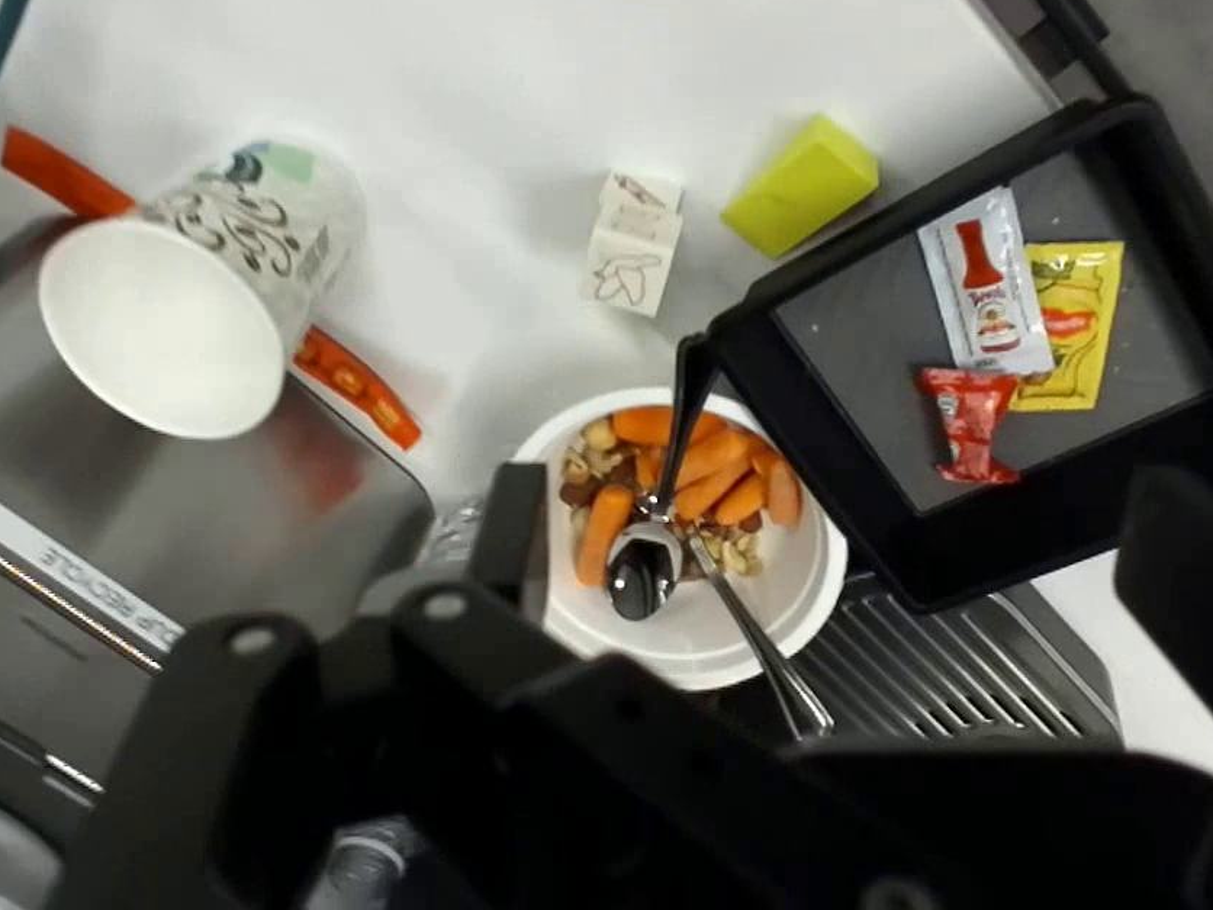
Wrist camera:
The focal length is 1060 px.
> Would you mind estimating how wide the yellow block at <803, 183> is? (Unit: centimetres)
3
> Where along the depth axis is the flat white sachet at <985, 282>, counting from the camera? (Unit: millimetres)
412
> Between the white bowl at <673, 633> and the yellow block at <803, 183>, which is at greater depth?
white bowl
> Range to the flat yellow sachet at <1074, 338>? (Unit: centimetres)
42
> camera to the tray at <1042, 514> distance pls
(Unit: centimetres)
45
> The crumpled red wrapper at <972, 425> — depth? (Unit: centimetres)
44
